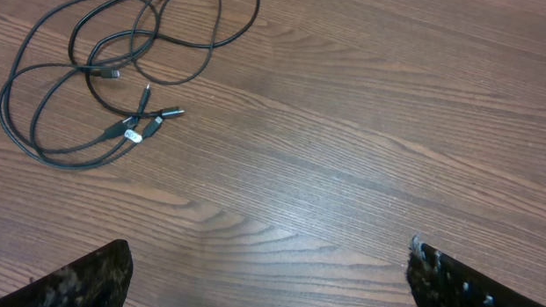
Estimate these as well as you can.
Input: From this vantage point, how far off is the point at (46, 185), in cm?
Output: 33.3 cm
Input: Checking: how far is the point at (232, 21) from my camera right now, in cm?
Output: 42.5 cm
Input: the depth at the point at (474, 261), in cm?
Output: 35.0 cm
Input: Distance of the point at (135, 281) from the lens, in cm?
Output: 31.1 cm
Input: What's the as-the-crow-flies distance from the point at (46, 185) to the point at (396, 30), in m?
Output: 0.528 m
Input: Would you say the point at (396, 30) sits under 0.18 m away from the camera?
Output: no
